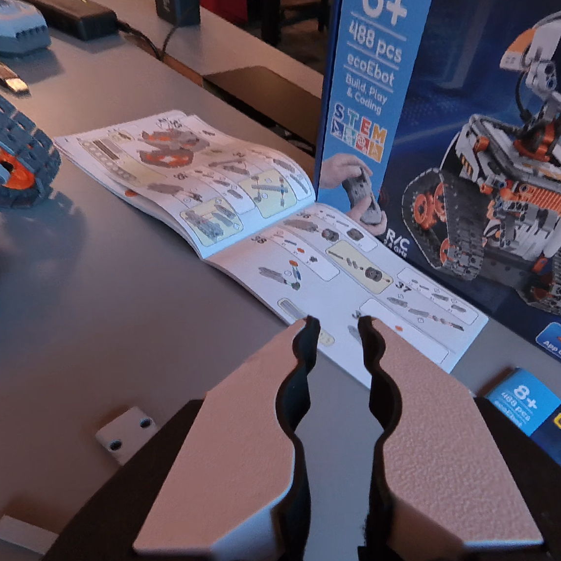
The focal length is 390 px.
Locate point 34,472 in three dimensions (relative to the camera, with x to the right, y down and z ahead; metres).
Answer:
(-0.110, 0.090, 0.189)

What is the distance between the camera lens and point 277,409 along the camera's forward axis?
3.49 inches

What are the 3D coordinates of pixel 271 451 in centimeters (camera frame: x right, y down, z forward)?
(-0.1, 3.5, 7.7)

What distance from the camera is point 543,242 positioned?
0.766 feet

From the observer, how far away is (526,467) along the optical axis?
0.06 metres

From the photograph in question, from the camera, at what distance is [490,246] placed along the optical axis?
0.26 m

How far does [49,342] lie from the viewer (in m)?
0.24

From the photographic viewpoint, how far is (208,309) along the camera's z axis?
0.27 metres

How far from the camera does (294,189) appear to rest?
35.6 cm

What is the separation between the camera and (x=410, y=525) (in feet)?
0.19

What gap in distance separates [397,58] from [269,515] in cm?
26.9

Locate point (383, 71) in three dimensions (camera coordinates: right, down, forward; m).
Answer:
(0.068, -0.126, 0.268)

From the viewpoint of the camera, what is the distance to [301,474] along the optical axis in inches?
2.83
